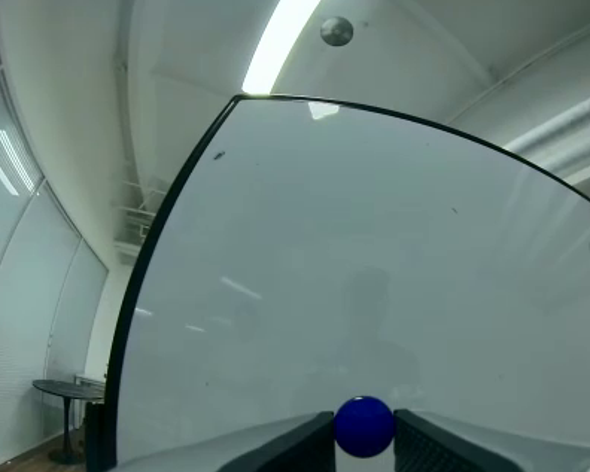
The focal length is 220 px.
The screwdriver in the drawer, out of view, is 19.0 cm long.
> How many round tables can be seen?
There is one round table.
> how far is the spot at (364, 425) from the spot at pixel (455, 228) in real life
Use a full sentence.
distance from the spot at pixel (455, 228) to the spot at (364, 425) is roughly 30.0 centimetres
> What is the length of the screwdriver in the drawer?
The screwdriver is 19.0 cm long.
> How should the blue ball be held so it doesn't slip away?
Grip it gently around its middle.
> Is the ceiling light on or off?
The ceiling light is on.
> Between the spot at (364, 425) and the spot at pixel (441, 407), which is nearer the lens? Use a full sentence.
Of the two, the spot at pixel (441, 407) and the spot at (364, 425), the one nearest the camera is the spot at (364, 425).
